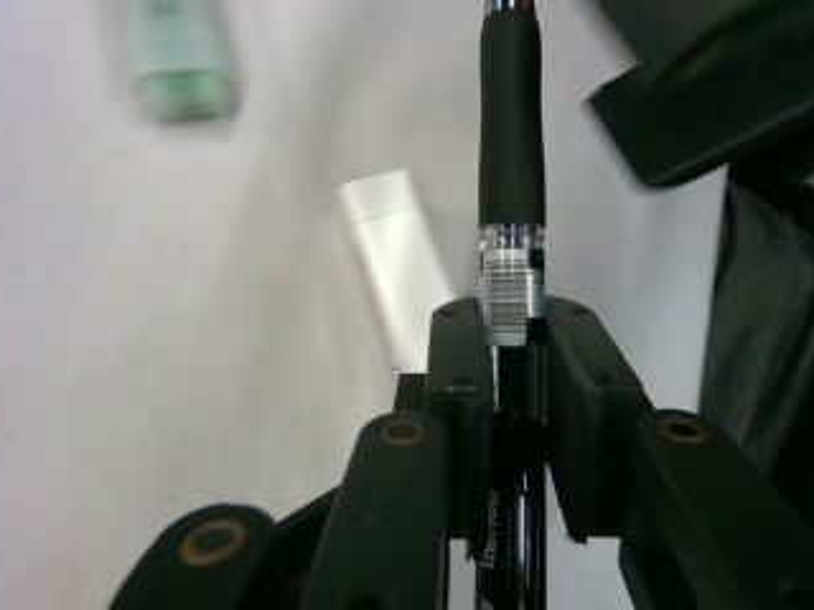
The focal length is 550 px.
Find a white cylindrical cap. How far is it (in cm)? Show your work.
Location: (400, 255)
Endpoints: (370, 280), (438, 259)
Size in pixels = √((438 - 370)² + (280 - 259)²) = 71 px
Actual size ≈ 1.8 cm
Depth = focal length × actual size / size in pixels = 550 × 1.8 / 71 = 13.9 cm
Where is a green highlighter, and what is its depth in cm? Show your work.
Location: (181, 57)
Endpoints: (128, 61), (235, 61)
Size in pixels = 235 - 128 = 107 px
Actual size ≈ 2.9 cm
Depth = focal length × actual size / size in pixels = 550 × 2.9 / 107 = 14.9 cm
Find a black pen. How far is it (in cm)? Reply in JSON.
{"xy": [510, 153], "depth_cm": 8.9}
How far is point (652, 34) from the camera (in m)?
0.071
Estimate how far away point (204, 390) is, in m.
0.141
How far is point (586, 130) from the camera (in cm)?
19.1
